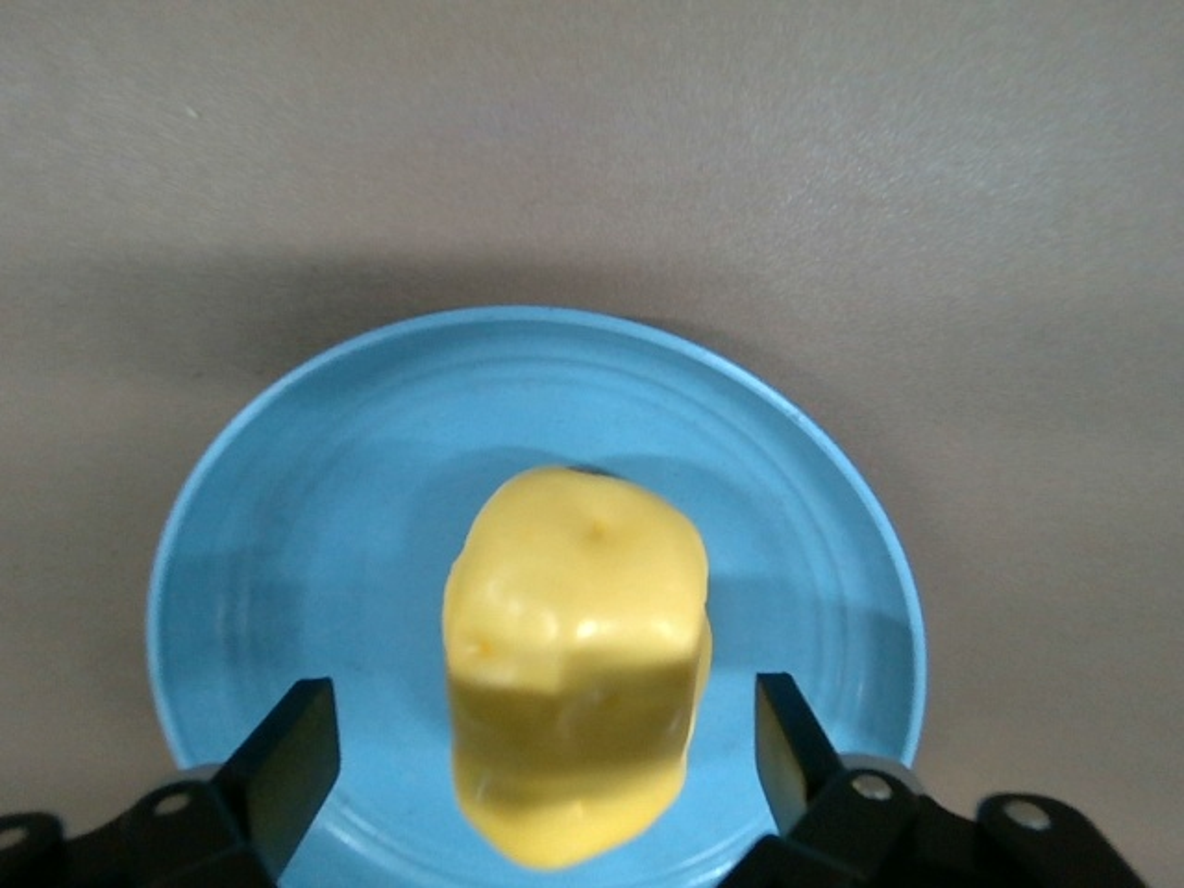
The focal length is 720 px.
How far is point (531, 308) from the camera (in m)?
0.162
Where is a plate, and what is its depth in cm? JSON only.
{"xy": [319, 522], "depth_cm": 18.8}
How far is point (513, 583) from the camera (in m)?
0.158
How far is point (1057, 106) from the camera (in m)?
0.159
